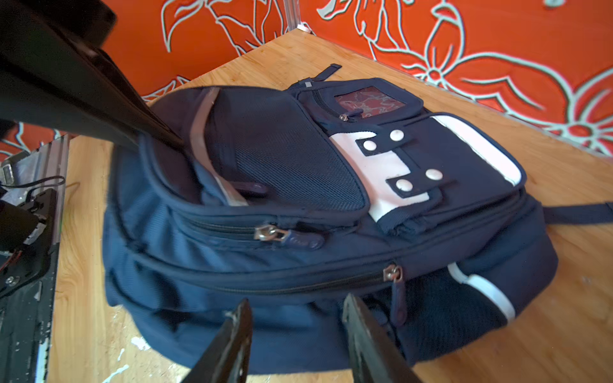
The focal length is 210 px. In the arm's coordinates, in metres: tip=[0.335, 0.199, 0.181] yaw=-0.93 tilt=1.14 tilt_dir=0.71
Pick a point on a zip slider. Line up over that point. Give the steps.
Zip slider: at (392, 272)
Spot straight below the gripper: (313, 328)
Offset right in the picture: about 0.060 m
Offset up in the picture: about 0.030 m
Picture right, in the arm's axes = (cos(yaw), sin(yaw)) = (cos(-0.93), sin(-0.93)) = (0.598, -0.802)
Picture up, in the arm's axes = (-sin(yaw), cos(yaw)) = (0.802, 0.598)
Move = offset right * picture right + offset up * picture up = 0.060 * (0.598, -0.802) + 0.030 * (0.802, 0.598) = (0.060, -0.030) m
New position = tip + move = (0.335, 0.199) + (0.060, -0.030) = (0.395, 0.169) m
Length of the move = sqrt(0.060^2 + (-0.030)^2) = 0.067 m
Lined up before moving (within 0.02 m)? 0.067 >= 0.02, so no
